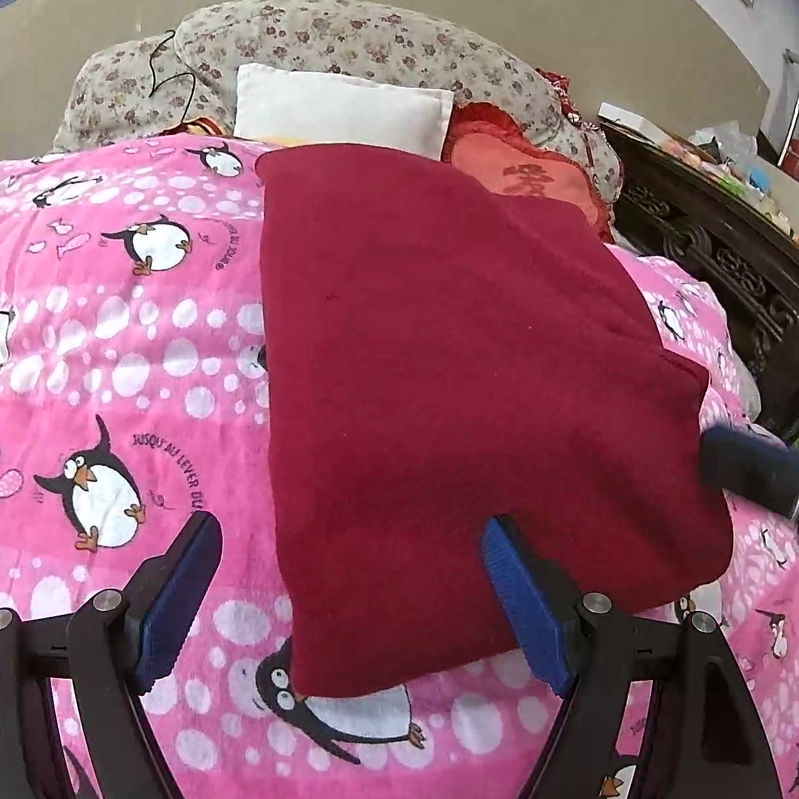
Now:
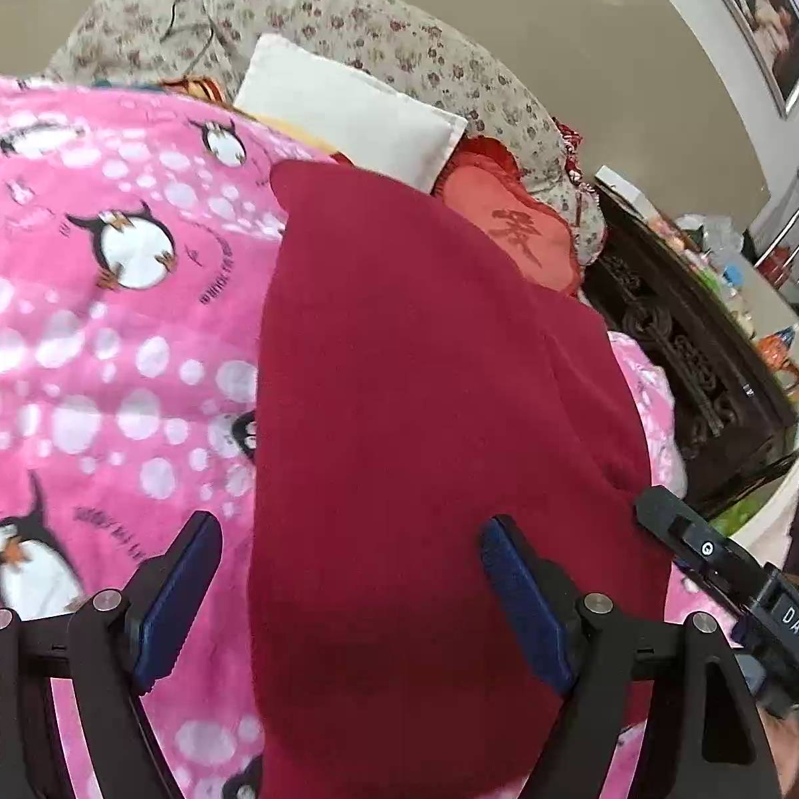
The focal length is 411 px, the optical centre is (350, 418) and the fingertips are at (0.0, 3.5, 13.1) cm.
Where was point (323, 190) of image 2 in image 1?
[293, 166]
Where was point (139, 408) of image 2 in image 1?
[181, 355]
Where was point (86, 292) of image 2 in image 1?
[126, 280]
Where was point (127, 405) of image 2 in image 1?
[170, 354]
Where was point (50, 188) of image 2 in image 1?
[84, 220]
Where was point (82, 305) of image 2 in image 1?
[124, 290]
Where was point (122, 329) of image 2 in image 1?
[158, 300]
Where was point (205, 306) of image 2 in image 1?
[220, 271]
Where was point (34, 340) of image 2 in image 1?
[91, 324]
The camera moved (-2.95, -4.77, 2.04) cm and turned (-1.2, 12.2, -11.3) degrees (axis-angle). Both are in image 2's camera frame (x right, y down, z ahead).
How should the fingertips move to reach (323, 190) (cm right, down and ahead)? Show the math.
Match in image 1: (293, 166)
Lens distortion: noticeable, but triangulation still works here
Without the rotation = (293, 166) rotated by (1.2, -12.2, 11.3) degrees = (255, 128)
Shift in x = 255 − 323 = -68 px
Pixels from centre = 255 − 350 = -95 px
Depth = (focal length × move right − pixels from centre × move ahead) ÷ shift = (411 × (-2.95) − (-95) × 2.04) ÷ (-68) = (-1212.45 − (-193.8)) ÷ (-68) = -1018.65 ÷ (-68) = 15.0 cm
Right of the camera ≈ -1.1 cm
Down from the camera ≈ -9.4 cm
From the fingertips = (right, down, depth) − fingertips = (-1.1, -9.4, 15.0) − (0.0, 3.5, 13.1) = (-1.1, -12.9, 1.9) cm
Would closing now pinch that exact spot? no
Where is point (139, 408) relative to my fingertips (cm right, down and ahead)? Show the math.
Match in image 1: (181, 355)
Lens distortion: too large to triangulate
Estimated depth ≈ 13.5 cm
Right of the camera ≈ -7.6 cm
Down from the camera ≈ -0.4 cm
From the fingertips = (right, down, depth) − fingertips = (-7.6, -0.4, 13.5) − (0.0, 3.5, 13.1) = (-7.6, -3.9, 0.4) cm
Would closing now pinch that exact spot? no
